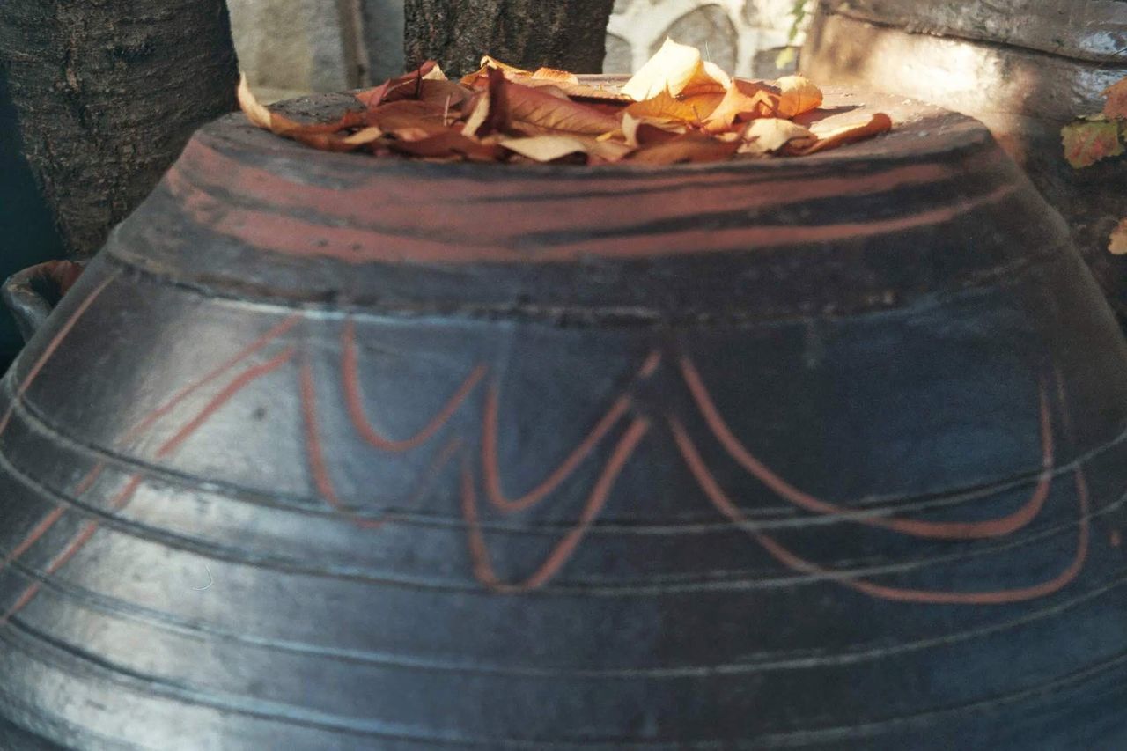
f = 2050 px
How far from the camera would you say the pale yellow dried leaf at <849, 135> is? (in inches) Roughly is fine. Around 40 in.
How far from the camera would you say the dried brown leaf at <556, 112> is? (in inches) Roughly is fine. Around 40 in.
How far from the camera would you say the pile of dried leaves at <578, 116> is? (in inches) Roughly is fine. Around 40 in.
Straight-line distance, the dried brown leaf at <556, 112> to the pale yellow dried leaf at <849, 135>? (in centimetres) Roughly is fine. Around 14 cm.
